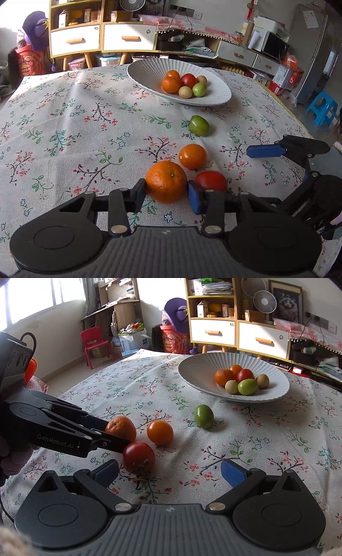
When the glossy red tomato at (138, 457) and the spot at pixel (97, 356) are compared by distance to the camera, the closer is the glossy red tomato at (138, 457).
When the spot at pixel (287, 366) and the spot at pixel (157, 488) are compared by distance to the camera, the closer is the spot at pixel (157, 488).
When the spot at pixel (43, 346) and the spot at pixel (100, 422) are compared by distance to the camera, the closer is the spot at pixel (100, 422).
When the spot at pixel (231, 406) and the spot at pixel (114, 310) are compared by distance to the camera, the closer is the spot at pixel (231, 406).
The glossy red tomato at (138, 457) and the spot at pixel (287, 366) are 1175 millimeters apart.
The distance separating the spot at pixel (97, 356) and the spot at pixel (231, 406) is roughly 2416 millimeters.
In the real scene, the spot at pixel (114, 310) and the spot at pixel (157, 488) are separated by 1895 millimeters, point to point.
